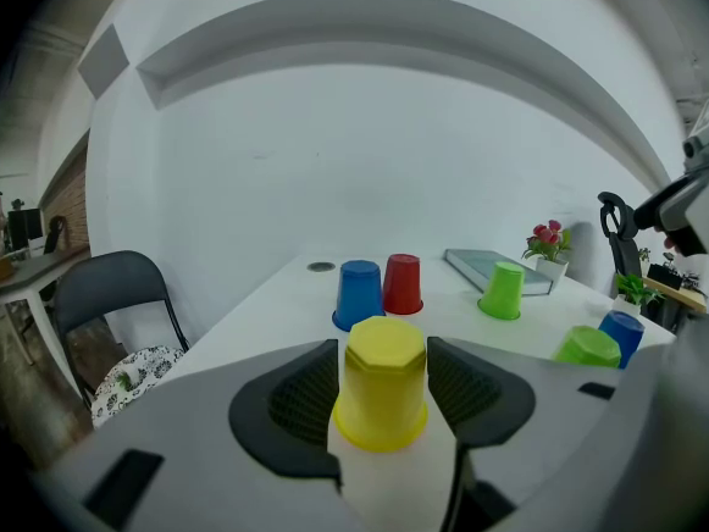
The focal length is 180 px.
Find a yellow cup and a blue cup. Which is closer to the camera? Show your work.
Yellow cup: pixel (380, 411), depth ~ 10.3 cm
Blue cup: pixel (358, 301), depth ~ 21.3 cm
Compare the depths: 10.3 < 21.3
Answer: yellow cup
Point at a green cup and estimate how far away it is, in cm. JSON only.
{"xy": [499, 301], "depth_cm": 24.8}
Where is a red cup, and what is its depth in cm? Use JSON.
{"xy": [402, 277], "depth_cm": 25.5}
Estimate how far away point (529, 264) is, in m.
0.391
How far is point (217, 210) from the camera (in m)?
0.463
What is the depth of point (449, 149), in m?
0.471
